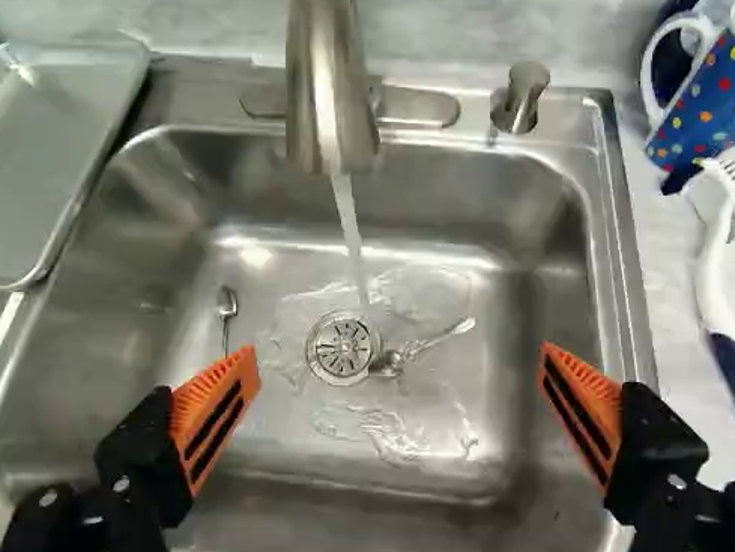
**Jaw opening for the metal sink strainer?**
4.0 inches

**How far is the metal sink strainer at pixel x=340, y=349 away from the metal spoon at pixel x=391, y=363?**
3.1 inches

